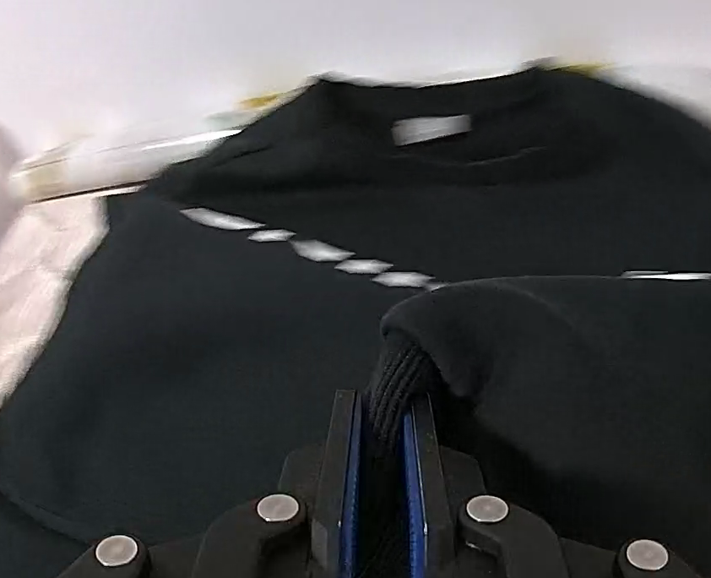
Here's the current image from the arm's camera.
closer: pixel 46,558 or pixel 86,449	pixel 46,558
est. distance pixel 275,106 to pixel 697,472	0.345 metres
measured depth of pixel 442,390	0.126 metres
depth reading for pixel 447,460	0.092 metres
pixel 275,106 depth from viewpoint	0.362 metres
depth at pixel 697,472	0.116 metres
distance camera to pixel 421,552	0.071 metres
dist pixel 421,552 to pixel 86,449	0.242 metres
